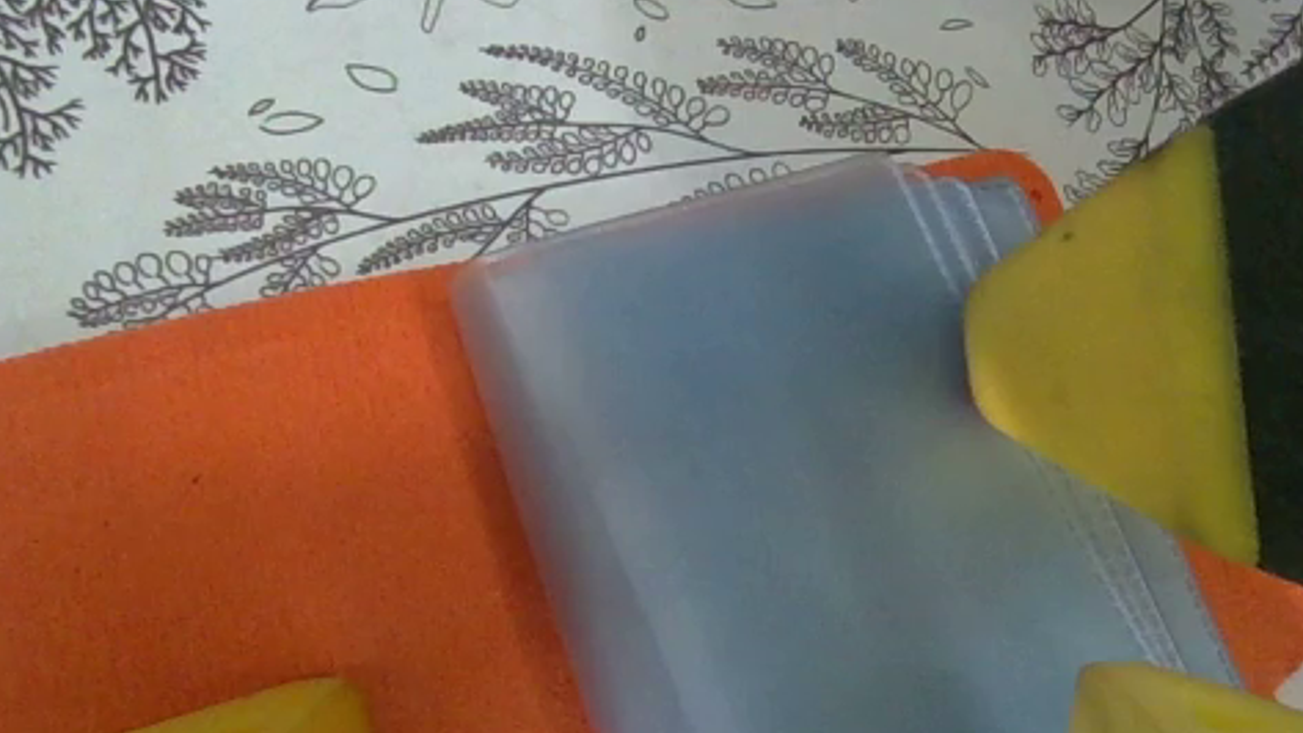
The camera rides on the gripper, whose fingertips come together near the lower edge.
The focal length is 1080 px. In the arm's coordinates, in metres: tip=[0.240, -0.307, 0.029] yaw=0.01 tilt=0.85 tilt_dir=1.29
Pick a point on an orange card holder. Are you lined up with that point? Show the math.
Orange card holder: at (139, 524)
Going straight down, the gripper lands at: (712, 725)
Error right in the image ≈ -0.051 m
Error up in the image ≈ 0.018 m
Image right, in the arm's axes = (cos(yaw), sin(yaw)) = (cos(0.01), sin(0.01)) = (1.000, 0.010)
Image up, in the arm's axes = (-sin(yaw), cos(yaw)) = (-0.010, 1.000)
Move = error right × image right + error up × image up = -0.051 × (1.000, 0.010) + 0.018 × (-0.010, 1.000) = (-0.051, 0.017) m
Goal = tip + move = (0.240, -0.307) + (-0.051, 0.017) = (0.189, -0.290) m
Length of the move = √((-0.051)² + 0.017²) = 0.054 m
Lined up (within 0.02 m)? 0.054 ≥ 0.02, so no
